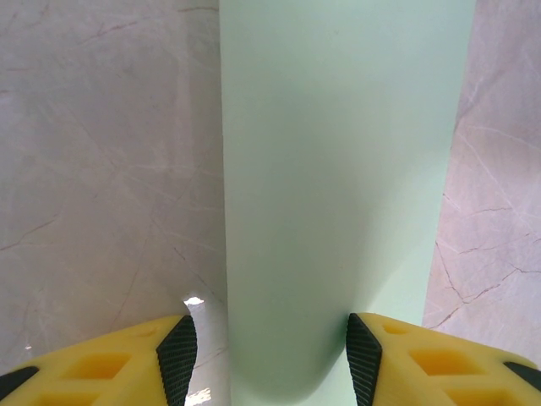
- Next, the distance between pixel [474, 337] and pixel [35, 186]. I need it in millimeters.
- The real-world distance between pixel [474, 337] and pixel [35, 186] is approximately 187mm.
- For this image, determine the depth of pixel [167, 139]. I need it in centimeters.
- The distance between the lens and pixel [167, 139] is 7.6cm.
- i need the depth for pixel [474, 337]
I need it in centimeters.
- In this image, the depth of pixel [474, 337] is roughly 15.8cm.
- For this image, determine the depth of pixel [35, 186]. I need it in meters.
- Pixel [35, 186] lies at roughly 0.068m from the camera.
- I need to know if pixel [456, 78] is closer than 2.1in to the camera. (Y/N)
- N
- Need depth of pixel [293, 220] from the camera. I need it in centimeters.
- From the viewpoint of this photo, pixel [293, 220] is 9.3cm away.
